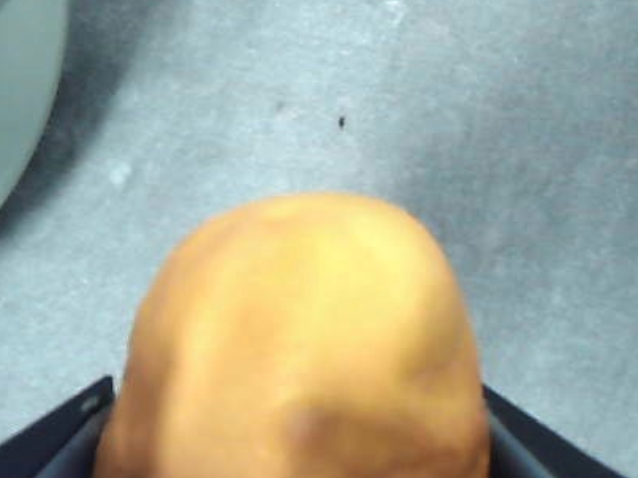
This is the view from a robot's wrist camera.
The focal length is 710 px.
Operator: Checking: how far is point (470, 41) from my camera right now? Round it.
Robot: approx. 27 centimeters
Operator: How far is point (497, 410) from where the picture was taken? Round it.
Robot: approx. 12 centimeters
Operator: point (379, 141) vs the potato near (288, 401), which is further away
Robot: point (379, 141)
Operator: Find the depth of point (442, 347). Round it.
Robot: approx. 10 centimeters
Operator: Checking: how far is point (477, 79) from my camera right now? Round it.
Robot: approx. 27 centimeters
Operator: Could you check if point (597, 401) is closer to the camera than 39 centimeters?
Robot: yes
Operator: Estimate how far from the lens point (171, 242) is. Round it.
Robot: approx. 27 centimeters
